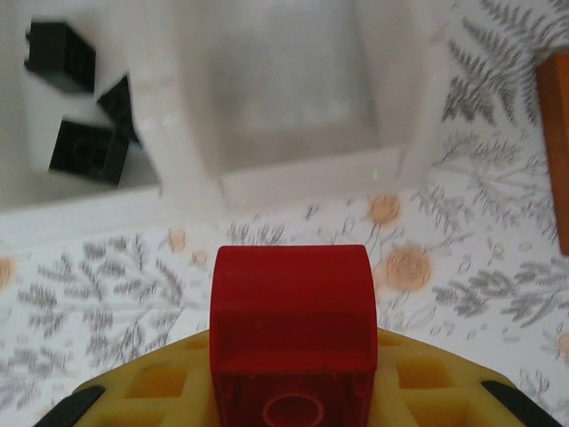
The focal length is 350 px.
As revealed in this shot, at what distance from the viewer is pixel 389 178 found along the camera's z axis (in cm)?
17.9

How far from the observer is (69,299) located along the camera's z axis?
21.3 cm

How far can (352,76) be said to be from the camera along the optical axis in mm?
218

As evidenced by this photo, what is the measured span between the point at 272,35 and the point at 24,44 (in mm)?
160

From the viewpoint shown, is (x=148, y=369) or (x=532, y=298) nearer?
(x=148, y=369)

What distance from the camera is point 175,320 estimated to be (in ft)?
0.692

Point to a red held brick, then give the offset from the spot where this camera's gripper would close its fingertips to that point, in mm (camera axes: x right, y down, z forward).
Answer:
(292,311), offset (0, -18, -30)

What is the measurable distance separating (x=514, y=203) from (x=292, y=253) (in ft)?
0.654

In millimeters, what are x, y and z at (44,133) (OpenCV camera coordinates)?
(-154, -50, 217)

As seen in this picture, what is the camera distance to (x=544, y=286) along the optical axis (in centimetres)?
20.8

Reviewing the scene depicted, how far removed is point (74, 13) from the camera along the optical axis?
22.4 centimetres

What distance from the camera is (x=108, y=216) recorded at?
177 millimetres

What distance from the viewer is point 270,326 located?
0.207 feet

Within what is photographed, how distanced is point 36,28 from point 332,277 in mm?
224

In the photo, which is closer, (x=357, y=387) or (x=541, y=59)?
(x=357, y=387)

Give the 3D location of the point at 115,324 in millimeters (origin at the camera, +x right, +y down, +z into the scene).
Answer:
(-106, 68, 211)

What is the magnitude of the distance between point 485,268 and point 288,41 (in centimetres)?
18.7
